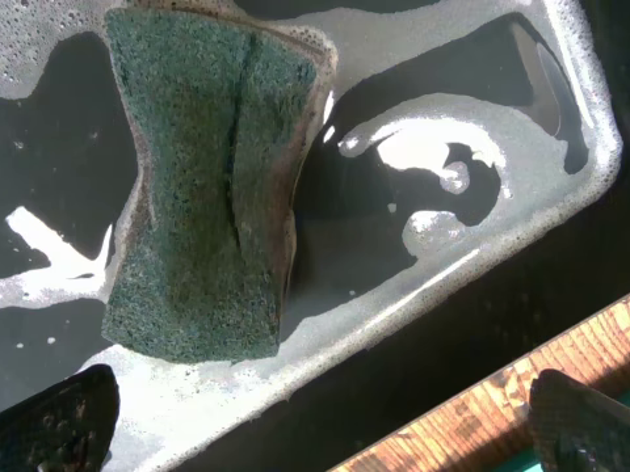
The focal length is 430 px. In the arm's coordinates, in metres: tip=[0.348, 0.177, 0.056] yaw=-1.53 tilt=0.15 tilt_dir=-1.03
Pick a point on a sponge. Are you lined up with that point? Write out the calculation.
Sponge: pixel (211, 197)
Where the gripper would land: (300, 270)
Gap right in the picture: about -0.025 m
Gap up in the picture: about 0.036 m
Picture right, in the arm's axes = (cos(yaw), sin(yaw)) = (cos(-1.53), sin(-1.53)) = (0.041, -0.999)
Picture up, in the arm's axes = (-sin(yaw), cos(yaw)) = (0.999, 0.041)
Move = gap right * picture right + gap up * picture up = -0.025 * (0.041, -0.999) + 0.036 * (0.999, 0.041) = (0.035, 0.026) m
Goal = tip + move = (0.348, 0.177) + (0.035, 0.026) = (0.383, 0.203) m
Distance to move = sqrt(0.035^2 + 0.026^2) = 0.044 m
Lined up (within 0.02 m)? 0.044 >= 0.02, so no
